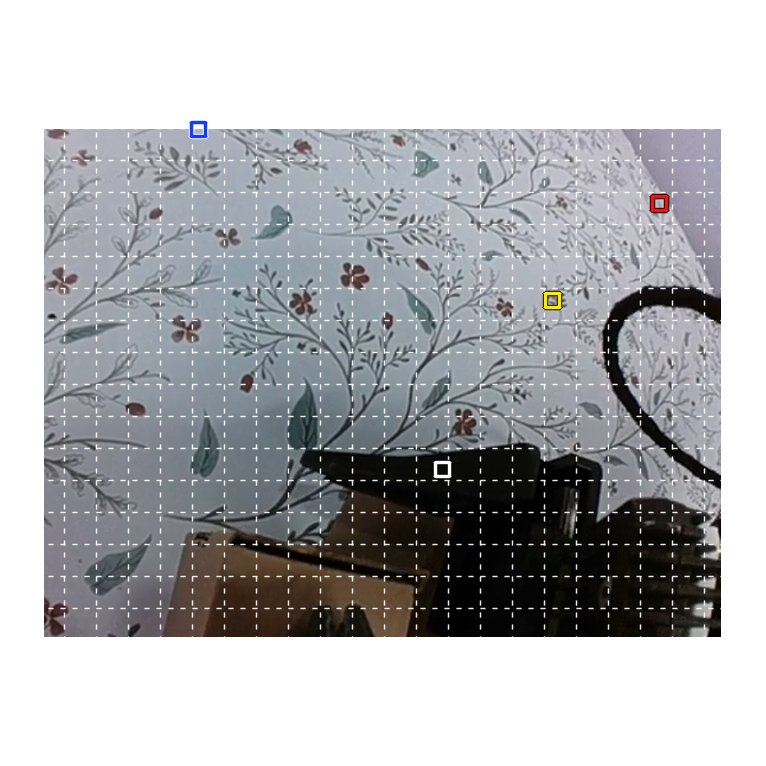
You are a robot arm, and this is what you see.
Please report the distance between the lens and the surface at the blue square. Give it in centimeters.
22.9
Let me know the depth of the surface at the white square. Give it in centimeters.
15.1
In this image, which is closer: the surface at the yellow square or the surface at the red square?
surface at the yellow square
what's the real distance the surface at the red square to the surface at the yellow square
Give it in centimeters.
36.5
